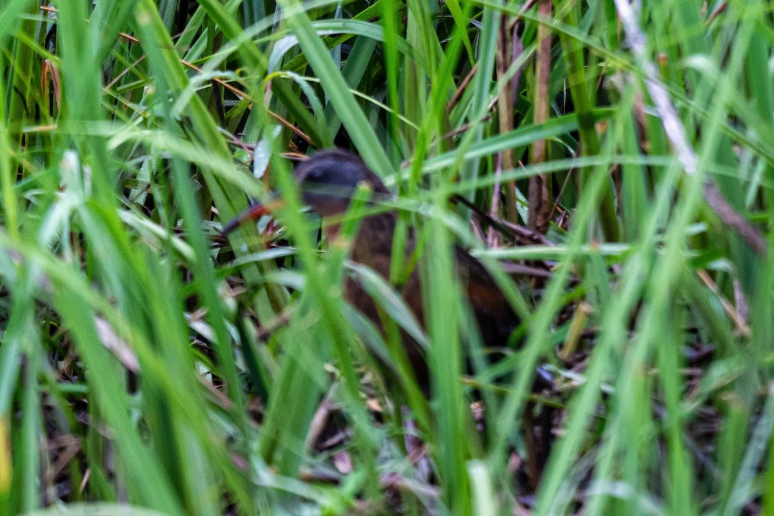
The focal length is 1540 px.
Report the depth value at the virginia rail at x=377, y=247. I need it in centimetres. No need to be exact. 77 cm
